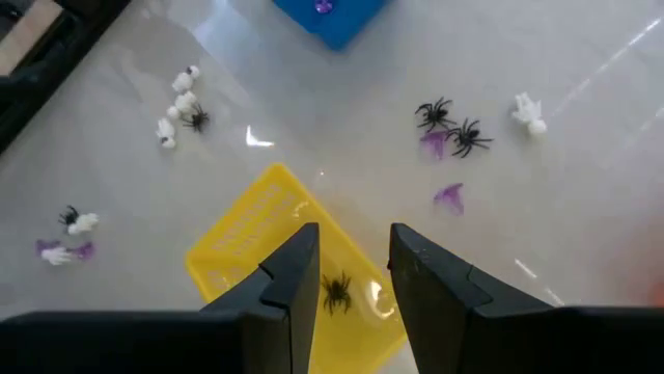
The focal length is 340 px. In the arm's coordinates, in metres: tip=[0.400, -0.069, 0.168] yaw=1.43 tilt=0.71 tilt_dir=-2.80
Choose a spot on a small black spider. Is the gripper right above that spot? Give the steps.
Small black spider: pixel (337, 296)
Where the gripper would land: (426, 261)
Offset right in the image ≈ -0.071 m
Offset up in the image ≈ -0.026 m
Image right, in the arm's axes = (cos(yaw), sin(yaw)) = (cos(1.43), sin(1.43)) = (0.140, 0.990)
Image up, in the arm's axes = (-sin(yaw), cos(yaw)) = (-0.990, 0.140)
Move = offset right × image right + offset up × image up = -0.071 × (0.140, 0.990) + (-0.026) × (-0.990, 0.140) = (0.016, -0.074) m
New position = tip + move = (0.400, -0.069) + (0.016, -0.074) = (0.416, -0.143) m
Distance to move = √(0.016² + (-0.074)²) = 0.076 m
Lined up (within 0.02 m)? 0.076 ≥ 0.02, so no
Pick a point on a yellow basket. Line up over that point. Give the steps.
Yellow basket: pixel (360, 336)
Where the gripper would land: (426, 261)
Offset right in the image ≈ -0.053 m
Offset up in the image ≈ -0.056 m
Image right, in the arm's axes = (cos(yaw), sin(yaw)) = (cos(1.43), sin(1.43)) = (0.140, 0.990)
Image up, in the arm's axes = (-sin(yaw), cos(yaw)) = (-0.990, 0.140)
Move = offset right × image right + offset up × image up = -0.053 × (0.140, 0.990) + (-0.056) × (-0.990, 0.140) = (0.048, -0.060) m
New position = tip + move = (0.400, -0.069) + (0.048, -0.060) = (0.448, -0.129) m
Distance to move = √(0.048² + (-0.060)²) = 0.077 m
Lined up before the move (within 0.02 m)? 0.077 ≥ 0.02, so no
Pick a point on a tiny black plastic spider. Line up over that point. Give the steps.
Tiny black plastic spider: pixel (467, 139)
Where the gripper would land: (426, 261)
Offset right in the image ≈ 0.038 m
Offset up in the image ≈ 0.094 m
Image right, in the arm's axes = (cos(yaw), sin(yaw)) = (cos(1.43), sin(1.43)) = (0.140, 0.990)
Image up, in the arm's axes = (-sin(yaw), cos(yaw)) = (-0.990, 0.140)
Move = offset right × image right + offset up × image up = 0.038 × (0.140, 0.990) + 0.094 × (-0.990, 0.140) = (-0.088, 0.051) m
New position = tip + move = (0.400, -0.069) + (-0.088, 0.051) = (0.312, -0.018) m
Distance to move = √((-0.088)² + 0.051²) = 0.102 m
Lined up before the move (within 0.02 m)? 0.102 ≥ 0.02, so no
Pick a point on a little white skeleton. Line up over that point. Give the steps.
Little white skeleton: pixel (526, 114)
Where the gripper would land: (426, 261)
Offset right in the image ≈ 0.081 m
Offset up in the image ≈ 0.105 m
Image right, in the arm's axes = (cos(yaw), sin(yaw)) = (cos(1.43), sin(1.43)) = (0.140, 0.990)
Image up, in the arm's axes = (-sin(yaw), cos(yaw)) = (-0.990, 0.140)
Move = offset right × image right + offset up × image up = 0.081 × (0.140, 0.990) + 0.105 × (-0.990, 0.140) = (-0.093, 0.095) m
New position = tip + move = (0.400, -0.069) + (-0.093, 0.095) = (0.307, 0.026) m
Distance to move = √((-0.093)² + 0.095²) = 0.133 m
Lined up before the move (within 0.02 m)? 0.133 ≥ 0.02, so no
